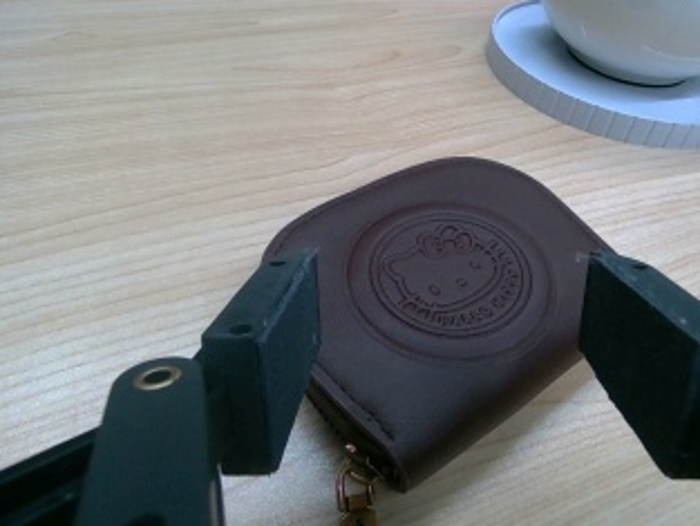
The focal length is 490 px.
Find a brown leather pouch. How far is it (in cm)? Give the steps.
Position in the image: (452, 245)
Edge pixels: (359, 191), (520, 406)
Apparent size = sqrt((520 - 359)^2 + (406 - 191)^2) = 269 px
Real size ≈ 8.6 cm
Depth = focal length * real size / apparent size = 490 * 8.6 / 269 = 15.7 cm
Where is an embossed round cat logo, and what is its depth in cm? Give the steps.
Position in the image: (448, 274)
Edge pixels: (370, 274), (528, 274)
Apparent size = 528 - 370 = 158 px
Real size ≈ 4.8 cm
Depth = focal length * real size / apparent size = 490 * 4.8 / 158 = 14.9 cm
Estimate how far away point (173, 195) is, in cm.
19.5
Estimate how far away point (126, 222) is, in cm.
18.3
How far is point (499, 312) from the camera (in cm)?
13.8
